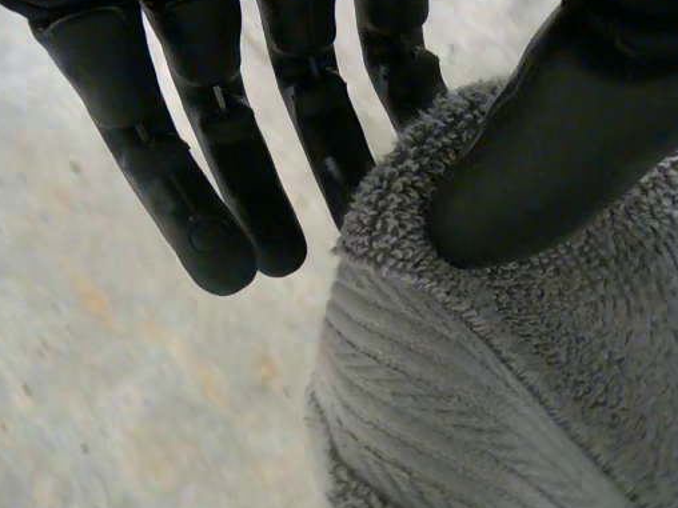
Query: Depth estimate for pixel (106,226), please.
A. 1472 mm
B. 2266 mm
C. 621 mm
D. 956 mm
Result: C
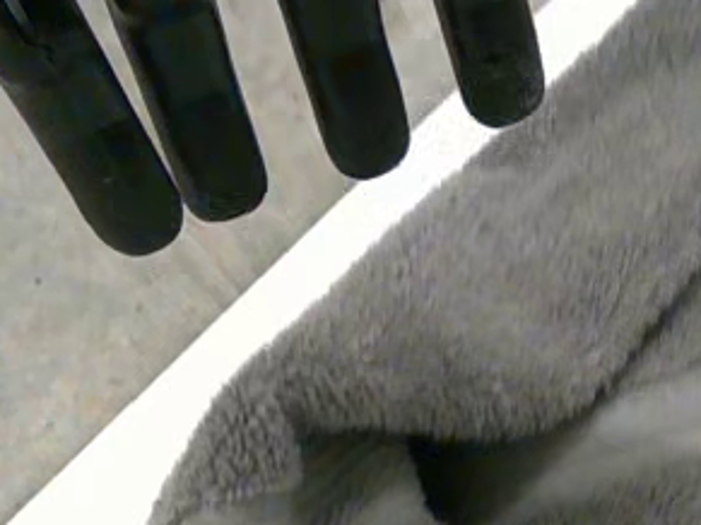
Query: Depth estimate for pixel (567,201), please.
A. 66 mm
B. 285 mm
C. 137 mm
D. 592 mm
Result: B
